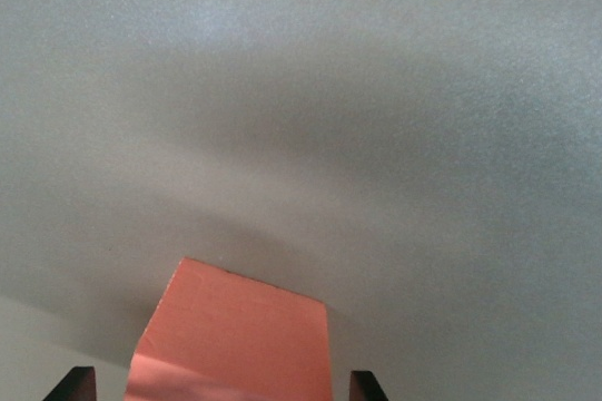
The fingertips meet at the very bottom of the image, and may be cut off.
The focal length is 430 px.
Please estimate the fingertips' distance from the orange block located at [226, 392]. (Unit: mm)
41 millimetres.
